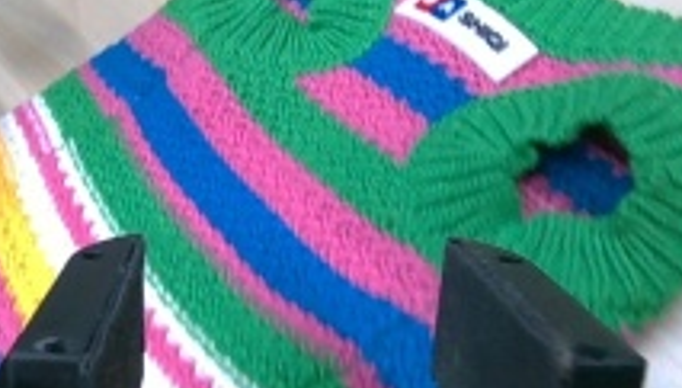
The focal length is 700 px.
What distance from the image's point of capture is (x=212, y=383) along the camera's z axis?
0.142m

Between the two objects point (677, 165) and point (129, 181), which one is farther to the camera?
point (129, 181)

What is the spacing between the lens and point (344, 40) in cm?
20.1

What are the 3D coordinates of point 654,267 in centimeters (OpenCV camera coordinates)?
(5.8, 1.4, 14.3)

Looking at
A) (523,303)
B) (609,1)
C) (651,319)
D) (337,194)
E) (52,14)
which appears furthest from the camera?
(52,14)

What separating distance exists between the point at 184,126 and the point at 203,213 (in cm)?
2.9

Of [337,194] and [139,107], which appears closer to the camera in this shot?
[337,194]

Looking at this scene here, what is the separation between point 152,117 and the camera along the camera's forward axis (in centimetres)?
19.0

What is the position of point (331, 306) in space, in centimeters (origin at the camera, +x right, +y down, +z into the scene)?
(-0.3, 2.4, 14.9)

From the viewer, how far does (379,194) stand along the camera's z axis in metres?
0.165

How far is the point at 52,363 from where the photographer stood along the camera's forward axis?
0.064 meters

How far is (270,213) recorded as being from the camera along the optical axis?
168 millimetres

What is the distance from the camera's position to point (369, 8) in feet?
0.665

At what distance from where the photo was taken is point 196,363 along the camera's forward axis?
0.477ft

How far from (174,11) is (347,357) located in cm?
12.9

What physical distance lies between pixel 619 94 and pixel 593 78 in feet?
0.041

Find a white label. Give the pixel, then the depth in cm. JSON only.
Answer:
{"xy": [465, 27], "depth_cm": 18.9}

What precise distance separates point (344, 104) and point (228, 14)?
4.9 cm
